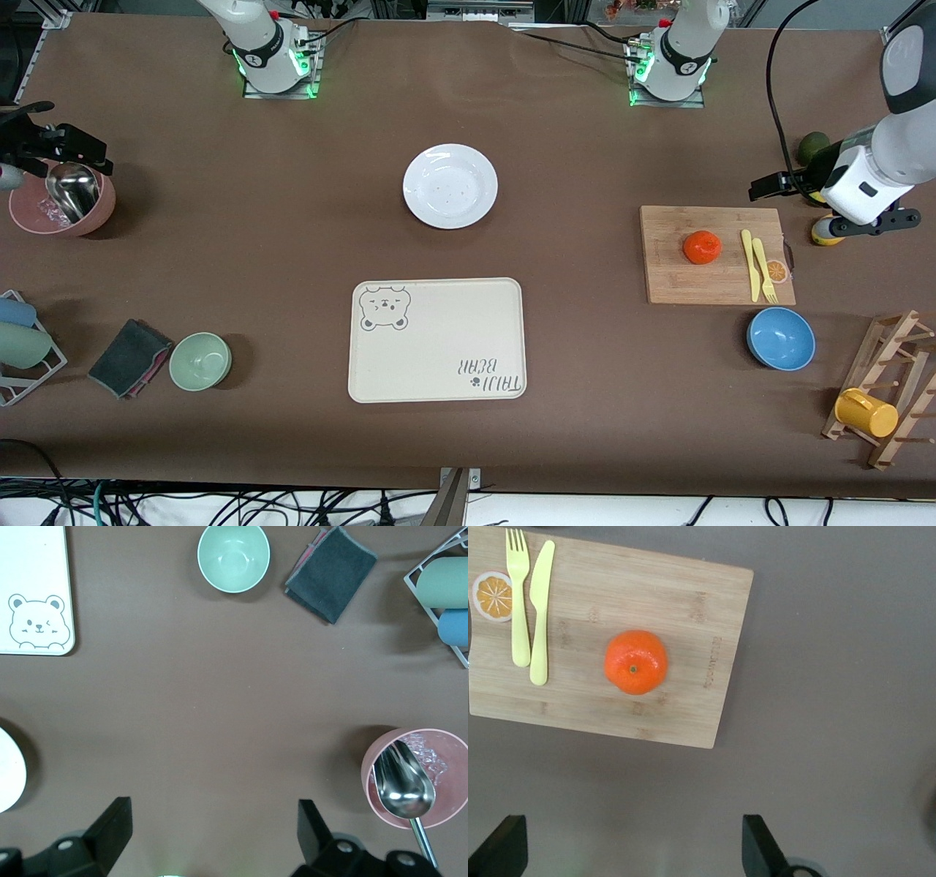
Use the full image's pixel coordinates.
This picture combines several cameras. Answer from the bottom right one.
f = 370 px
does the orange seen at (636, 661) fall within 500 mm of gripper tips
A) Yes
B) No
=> A
